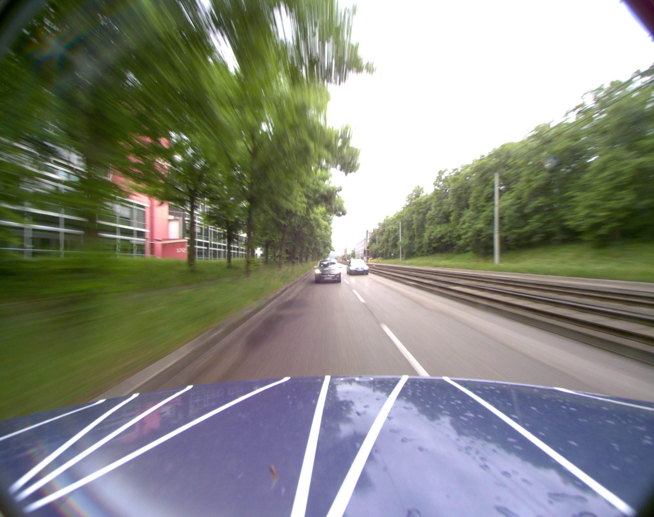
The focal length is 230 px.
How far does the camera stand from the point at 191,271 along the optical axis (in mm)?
16666

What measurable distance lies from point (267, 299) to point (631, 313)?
11.2 metres

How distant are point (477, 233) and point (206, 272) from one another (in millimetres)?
32128

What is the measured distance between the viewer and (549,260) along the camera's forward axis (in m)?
21.2

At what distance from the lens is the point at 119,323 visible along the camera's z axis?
3913mm

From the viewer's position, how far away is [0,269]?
1078 centimetres

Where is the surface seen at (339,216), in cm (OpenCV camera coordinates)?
(92, -356, 1859)

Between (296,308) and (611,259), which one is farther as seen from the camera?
(611,259)

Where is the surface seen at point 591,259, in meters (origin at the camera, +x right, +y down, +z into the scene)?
(21.13, -0.13, 18.47)

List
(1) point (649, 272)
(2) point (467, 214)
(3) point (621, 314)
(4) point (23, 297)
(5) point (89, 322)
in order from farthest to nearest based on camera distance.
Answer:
(2) point (467, 214) > (1) point (649, 272) > (4) point (23, 297) > (3) point (621, 314) > (5) point (89, 322)

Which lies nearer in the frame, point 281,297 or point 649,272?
point 281,297

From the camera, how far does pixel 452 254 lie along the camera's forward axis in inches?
1630

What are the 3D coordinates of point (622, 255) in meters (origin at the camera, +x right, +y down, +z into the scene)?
(21.42, -0.44, 16.73)

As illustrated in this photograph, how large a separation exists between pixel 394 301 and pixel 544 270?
19449 millimetres

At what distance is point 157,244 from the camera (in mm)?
39240

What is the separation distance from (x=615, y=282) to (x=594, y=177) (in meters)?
9.25

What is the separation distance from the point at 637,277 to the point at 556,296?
11120 millimetres

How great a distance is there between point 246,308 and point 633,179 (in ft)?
86.5

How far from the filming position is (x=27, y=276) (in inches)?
414

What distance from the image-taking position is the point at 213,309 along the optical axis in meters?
5.01

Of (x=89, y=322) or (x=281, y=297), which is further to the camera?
(x=281, y=297)

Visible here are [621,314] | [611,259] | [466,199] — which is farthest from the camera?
[466,199]

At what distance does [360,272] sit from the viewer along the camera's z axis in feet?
72.2
